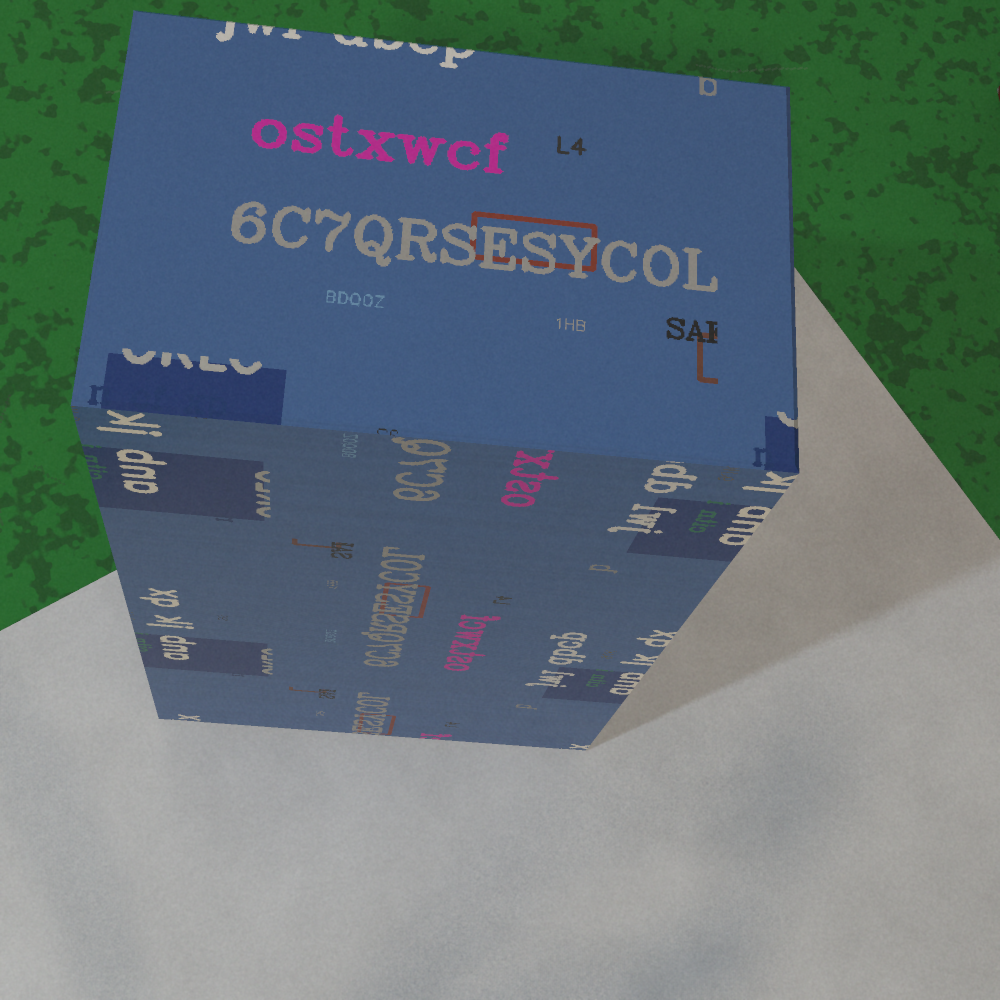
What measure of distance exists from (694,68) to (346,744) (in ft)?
0.673

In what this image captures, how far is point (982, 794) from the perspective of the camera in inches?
14.57

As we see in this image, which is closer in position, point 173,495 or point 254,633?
point 173,495

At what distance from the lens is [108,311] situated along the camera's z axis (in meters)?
0.208

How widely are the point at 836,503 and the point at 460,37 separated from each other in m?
0.157

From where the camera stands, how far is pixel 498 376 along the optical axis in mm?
212

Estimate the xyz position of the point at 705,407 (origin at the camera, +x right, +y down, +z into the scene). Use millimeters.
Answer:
(27, -12, 214)

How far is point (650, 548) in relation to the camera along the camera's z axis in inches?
9.50

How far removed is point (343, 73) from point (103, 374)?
5.6 cm

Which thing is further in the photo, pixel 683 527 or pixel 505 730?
pixel 505 730

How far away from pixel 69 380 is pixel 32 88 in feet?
0.268

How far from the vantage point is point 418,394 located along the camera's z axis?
20.9cm

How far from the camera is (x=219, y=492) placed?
22.9cm

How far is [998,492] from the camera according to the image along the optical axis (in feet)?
1.313

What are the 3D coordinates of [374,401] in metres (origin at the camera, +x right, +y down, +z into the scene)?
(-0.016, -0.013, 0.208)

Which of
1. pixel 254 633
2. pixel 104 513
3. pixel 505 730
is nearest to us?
pixel 104 513

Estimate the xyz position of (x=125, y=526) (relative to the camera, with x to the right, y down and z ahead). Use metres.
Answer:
(-0.056, 0.004, 0.243)

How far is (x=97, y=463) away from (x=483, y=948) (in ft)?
0.545

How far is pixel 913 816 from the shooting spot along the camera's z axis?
1.201ft

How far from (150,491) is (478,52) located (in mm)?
77

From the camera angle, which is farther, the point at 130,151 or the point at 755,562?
the point at 755,562

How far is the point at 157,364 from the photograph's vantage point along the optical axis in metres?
0.206

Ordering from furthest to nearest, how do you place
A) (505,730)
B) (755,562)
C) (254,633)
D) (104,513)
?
(755,562) > (505,730) > (254,633) > (104,513)
